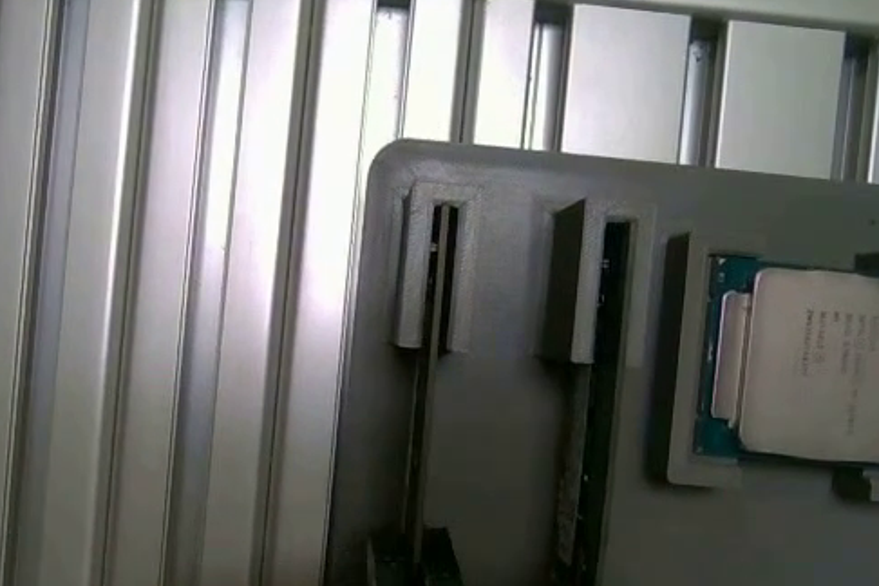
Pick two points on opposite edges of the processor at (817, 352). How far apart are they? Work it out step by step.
True size: about 4.3 cm
Edges: (807, 460), (826, 269)
Size in pixels = sqrt((826 - 807)^2 + (460 - 269)^2) = 192 px
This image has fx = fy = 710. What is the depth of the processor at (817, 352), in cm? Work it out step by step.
Depth = focal length * true size / size in pixels = 710 * 4.3 / 192 = 15.9 cm
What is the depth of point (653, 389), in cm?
17.0
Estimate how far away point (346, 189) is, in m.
0.18
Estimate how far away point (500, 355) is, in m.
0.17
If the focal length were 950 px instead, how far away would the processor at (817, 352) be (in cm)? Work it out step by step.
Depth = focal length * true size / size in pixels = 950 * 4.3 / 192 = 21.3 cm
